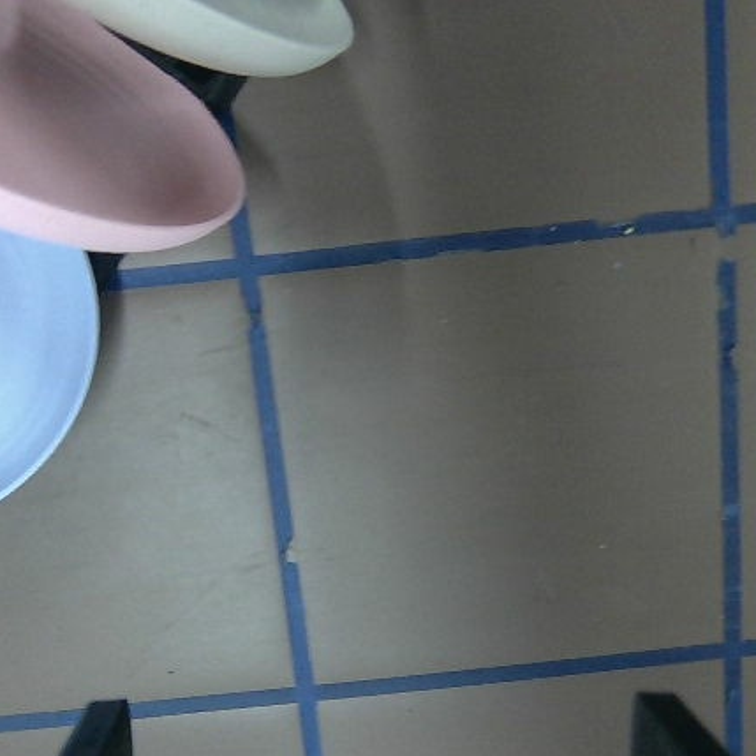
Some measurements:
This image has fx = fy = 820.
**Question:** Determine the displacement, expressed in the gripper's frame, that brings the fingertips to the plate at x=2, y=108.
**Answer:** Go 11.6 cm to the left, 14.9 cm up and 12.7 cm forward.

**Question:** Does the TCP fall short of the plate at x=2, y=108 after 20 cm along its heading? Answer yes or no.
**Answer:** No.

